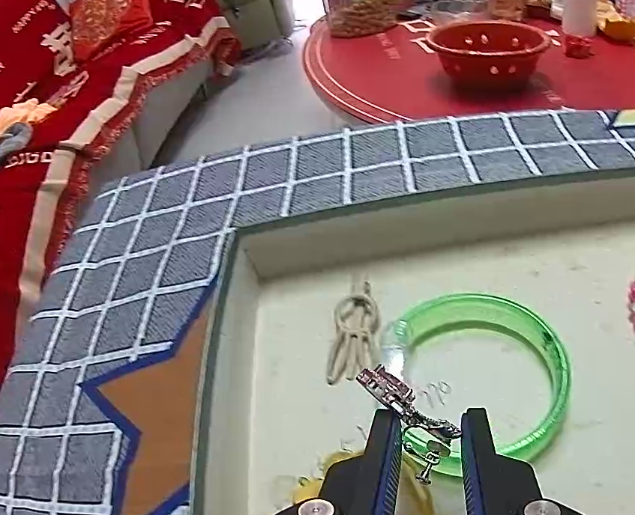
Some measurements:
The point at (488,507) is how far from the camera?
7.2 centimetres
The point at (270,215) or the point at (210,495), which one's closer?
the point at (210,495)
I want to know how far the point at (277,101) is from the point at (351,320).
175.8 centimetres
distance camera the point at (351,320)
20.1 centimetres
